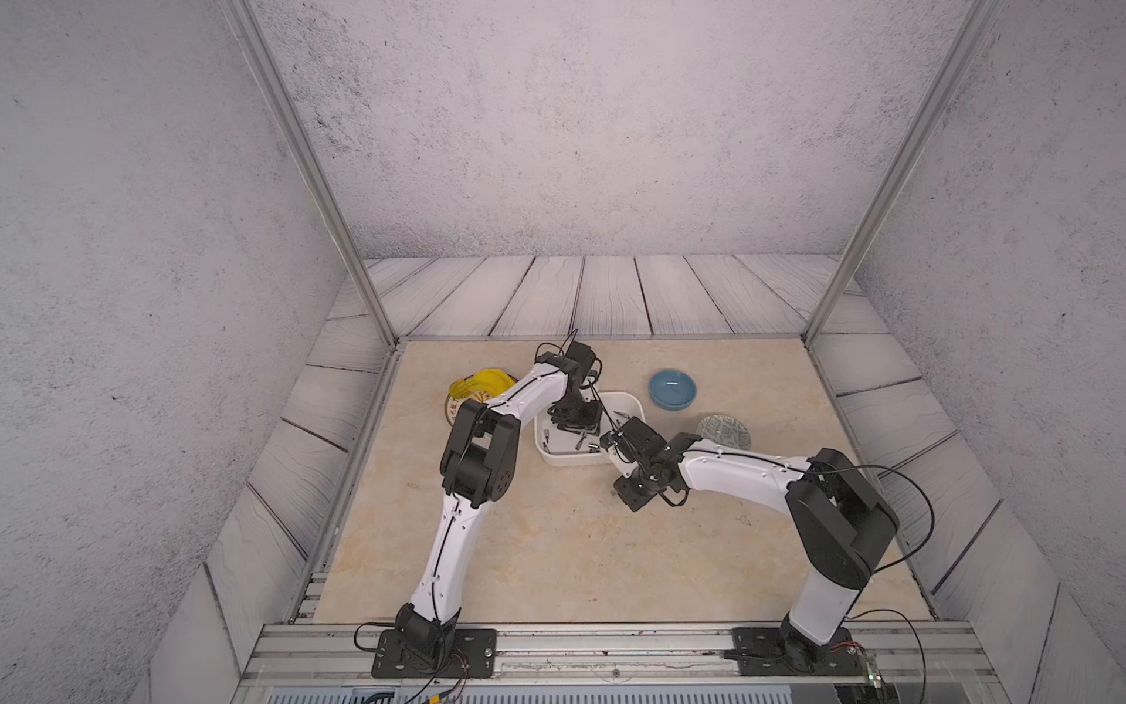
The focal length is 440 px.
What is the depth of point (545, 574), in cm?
83.2
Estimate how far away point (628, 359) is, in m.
1.194
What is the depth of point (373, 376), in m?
1.202
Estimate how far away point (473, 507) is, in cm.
62.2
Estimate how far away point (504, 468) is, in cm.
61.9
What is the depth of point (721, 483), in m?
0.591
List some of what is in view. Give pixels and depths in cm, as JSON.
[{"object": "aluminium base rail", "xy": [895, 655], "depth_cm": 75.4}, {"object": "blue bowl", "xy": [674, 391], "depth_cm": 109.2}]
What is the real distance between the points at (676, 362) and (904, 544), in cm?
61.9
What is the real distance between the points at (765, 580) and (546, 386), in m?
0.555
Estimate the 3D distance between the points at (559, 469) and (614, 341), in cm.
42.3
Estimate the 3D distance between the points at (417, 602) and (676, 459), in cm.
43.2
